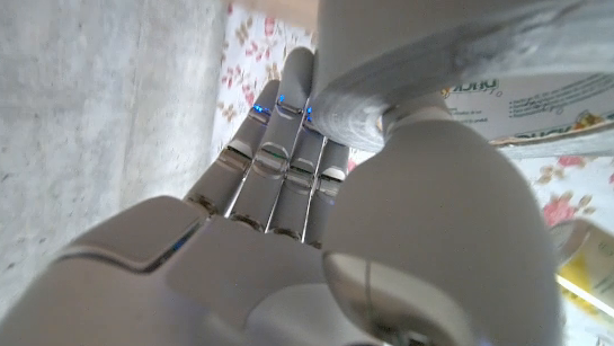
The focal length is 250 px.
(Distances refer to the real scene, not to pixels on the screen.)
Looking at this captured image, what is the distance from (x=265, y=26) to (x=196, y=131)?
364 mm

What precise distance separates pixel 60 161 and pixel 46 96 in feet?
0.376

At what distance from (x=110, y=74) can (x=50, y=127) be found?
0.144 m

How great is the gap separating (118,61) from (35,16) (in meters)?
0.140

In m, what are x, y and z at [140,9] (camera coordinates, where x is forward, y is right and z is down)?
(0.500, -0.353, -0.319)

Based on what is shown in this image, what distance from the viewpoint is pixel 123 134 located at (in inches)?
21.39

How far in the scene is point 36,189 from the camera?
41.5cm

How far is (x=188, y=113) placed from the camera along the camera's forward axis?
28.41 inches

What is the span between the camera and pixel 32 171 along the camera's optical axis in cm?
40.0

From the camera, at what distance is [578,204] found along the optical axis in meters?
0.558

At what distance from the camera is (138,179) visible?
24.51 inches

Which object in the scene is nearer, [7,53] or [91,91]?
[7,53]

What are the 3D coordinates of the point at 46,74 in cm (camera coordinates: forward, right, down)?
(38.3, -43.5, -15.1)

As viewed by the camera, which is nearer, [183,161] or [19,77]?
[19,77]

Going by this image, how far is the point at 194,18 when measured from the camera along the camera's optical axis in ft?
2.074

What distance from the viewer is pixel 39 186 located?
0.418 m

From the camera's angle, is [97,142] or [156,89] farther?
[156,89]
